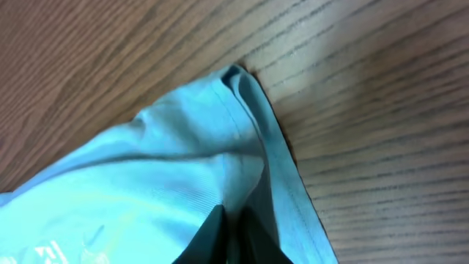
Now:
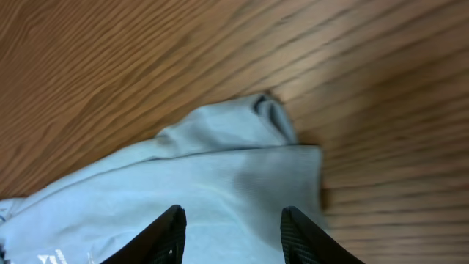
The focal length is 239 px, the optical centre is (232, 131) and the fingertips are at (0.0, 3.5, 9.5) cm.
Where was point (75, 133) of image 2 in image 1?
[53, 121]
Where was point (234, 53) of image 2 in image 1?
[202, 24]
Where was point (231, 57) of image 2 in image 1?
[199, 28]
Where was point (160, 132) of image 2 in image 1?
[137, 115]
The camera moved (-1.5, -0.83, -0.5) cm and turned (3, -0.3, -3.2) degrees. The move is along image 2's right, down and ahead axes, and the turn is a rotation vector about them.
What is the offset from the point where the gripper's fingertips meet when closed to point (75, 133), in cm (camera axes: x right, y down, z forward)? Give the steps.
Same point in image 1: (53, 121)
Lens distortion: small
With the camera's turn undone = (53, 121) rotated by (-3, 0.3, 3.2) degrees = (56, 124)
Shift in x = 56 - 75 = -19 px
Pixels from centre = 56 - 232 = -176 px
Depth = (focal length · move right - pixels from centre · move ahead) / shift = (239 · (-1.5) - (-176) · (-0.5)) / (-19) = (-358.5 - 88) / (-19) = -446.5 / (-19) = 23.5 cm
Right of the camera ≈ -15.7 cm
Down from the camera ≈ 0.2 cm
From the fingertips = (right, down, depth) - fingertips = (-15.7, 0.2, 23.5) - (0.0, 3.5, 9.5) = (-15.7, -3.3, 14.0) cm
If I closed now, would that point be between the fingertips? no
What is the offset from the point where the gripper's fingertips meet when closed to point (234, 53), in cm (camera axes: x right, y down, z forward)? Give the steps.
Same point in image 1: (202, 24)
Lens distortion: small
With the camera's turn undone = (202, 24) rotated by (-3, 0.3, 3.2) degrees = (209, 37)
Shift in x = 209 - 234 = -25 px
Pixels from centre = 209 - 232 = -23 px
Depth = (focal length · move right - pixels from centre · move ahead) / shift = (239 · (-1.5) - (-23) · (-0.5)) / (-25) = (-358.5 - 11.5) / (-25) = -370 / (-25) = 14.8 cm
Right of the camera = (x - centre x) · depth / focal length = (234 - 232) · 14.8 / 239 = 0.1 cm
Down from the camera = (y - centre y) · depth / focal length = (53 - 131) · 14.8 / 239 = -4.8 cm
From the fingertips = (right, down, depth) - fingertips = (0.1, -4.8, 14.8) - (0.0, 3.5, 9.5) = (0.1, -8.3, 5.3) cm
If I closed now, would that point be between the fingertips? no
